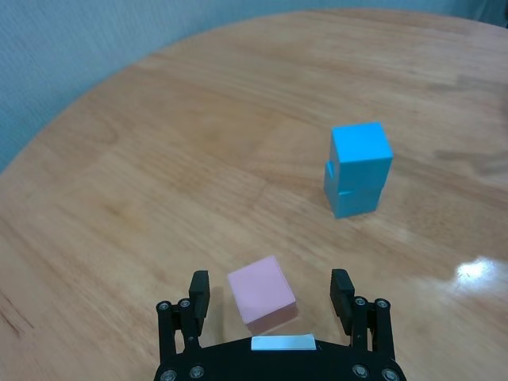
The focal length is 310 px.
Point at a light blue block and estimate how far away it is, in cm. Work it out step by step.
Location: (360, 151)
Edges: (356, 125), (365, 189)
Size in pixels = √((365 - 356)² + (189 - 125)²) = 65 px
Real size ≈ 4.0 cm
Distance = focal length × real size / size in pixels = 310 × 4.0 / 65 = 19.1 cm
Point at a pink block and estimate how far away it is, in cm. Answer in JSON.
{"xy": [265, 299], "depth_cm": 16.8}
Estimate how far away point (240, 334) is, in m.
0.189
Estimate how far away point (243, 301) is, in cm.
16.9
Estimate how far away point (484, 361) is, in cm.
16.2
